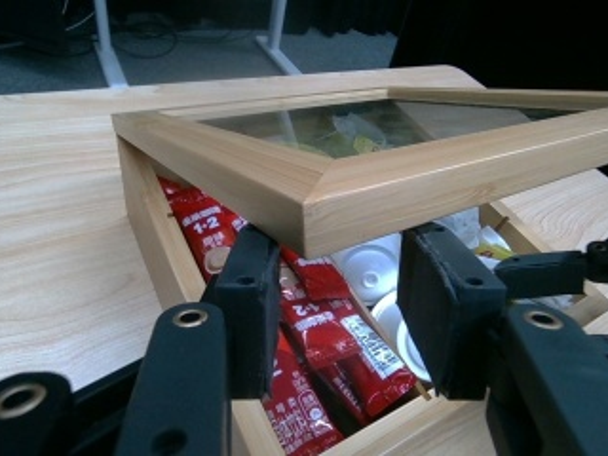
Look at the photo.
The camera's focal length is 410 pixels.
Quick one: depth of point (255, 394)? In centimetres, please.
7.8
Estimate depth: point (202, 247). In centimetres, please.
20.8
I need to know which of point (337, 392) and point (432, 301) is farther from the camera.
point (337, 392)
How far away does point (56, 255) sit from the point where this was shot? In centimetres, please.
27.2
